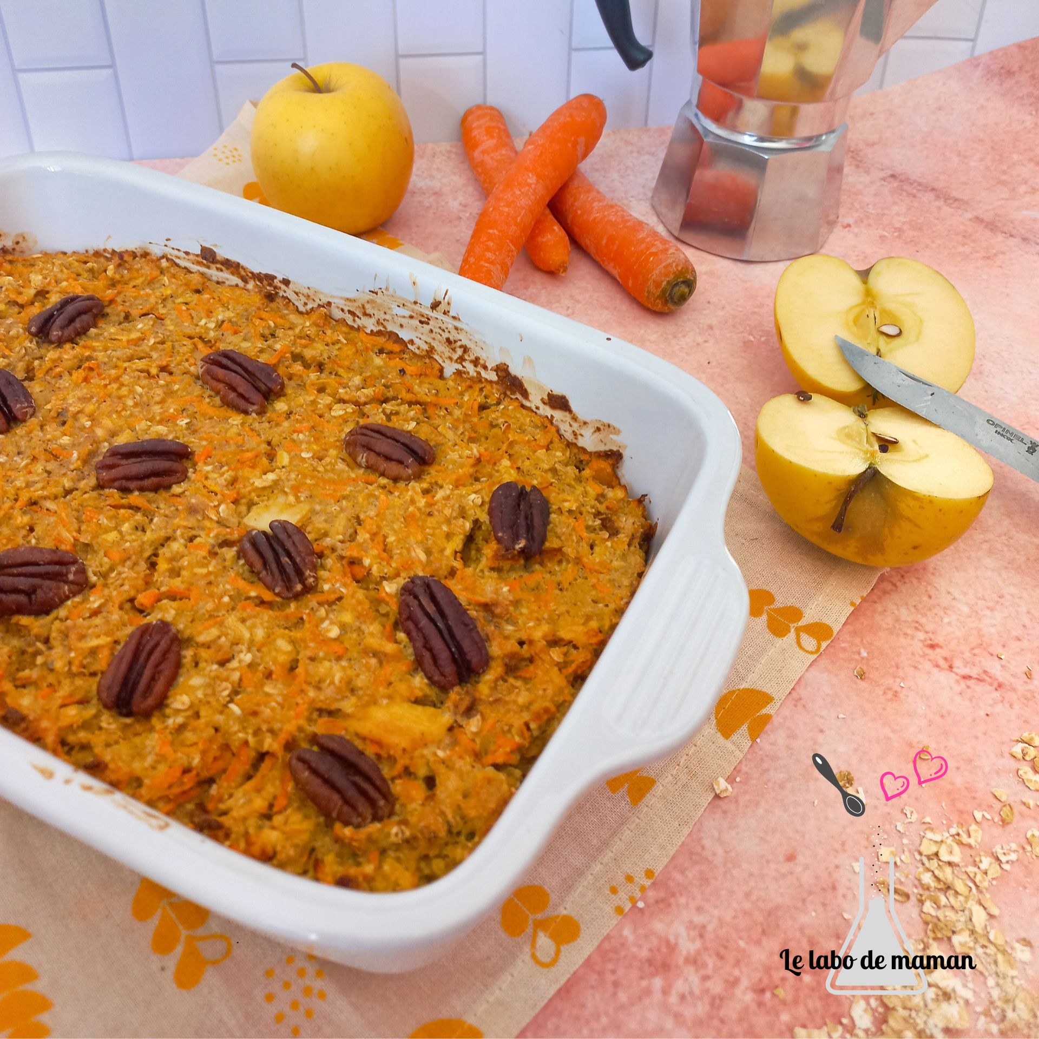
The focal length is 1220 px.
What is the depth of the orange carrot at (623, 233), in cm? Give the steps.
Opposite edges: (558, 189), (688, 299)
Actual size: about 7.2 cm
Size in pixels = sqrt((688 - 558)^2 + (299 - 189)^2) = 170 px
Distance from the camera = focal length * actual size / size in pixels = 1220 * 7.2 / 170 = 51.7 cm
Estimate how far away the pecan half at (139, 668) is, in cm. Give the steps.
Opposite edges: (168, 622), (120, 714)
Actual size: about 2.8 cm
Size in pixels = sqrt((168 - 120)^2 + (714 - 622)^2) = 104 px
Distance from the camera = focal length * actual size / size in pixels = 1220 * 2.8 / 104 = 32.8 cm
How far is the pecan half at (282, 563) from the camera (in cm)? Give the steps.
Opposite edges: (250, 529), (303, 593)
Actual size: about 2.4 cm
Size in pixels = sqrt((303 - 250)^2 + (593 - 529)^2) = 83 px
Distance from the camera = focal length * actual size / size in pixels = 1220 * 2.4 / 83 = 35.3 cm
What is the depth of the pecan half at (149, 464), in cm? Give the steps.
Opposite edges: (95, 467), (187, 467)
Actual size: about 2.8 cm
Size in pixels = 187 - 95 = 92 px
Distance from the camera = focal length * actual size / size in pixels = 1220 * 2.8 / 92 = 37.1 cm
